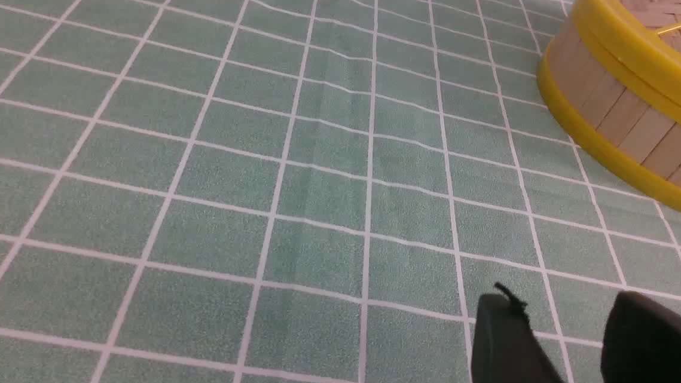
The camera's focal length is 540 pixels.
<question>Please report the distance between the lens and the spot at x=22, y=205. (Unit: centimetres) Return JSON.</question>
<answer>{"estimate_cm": 23.2}</answer>
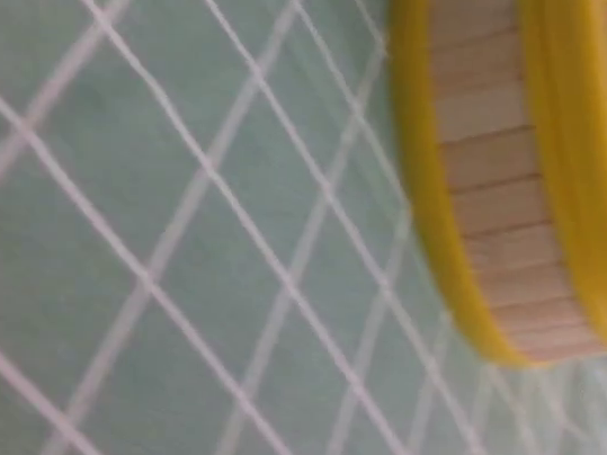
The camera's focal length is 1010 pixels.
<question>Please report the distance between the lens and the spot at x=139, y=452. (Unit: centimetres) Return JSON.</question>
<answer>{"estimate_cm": 23.0}</answer>
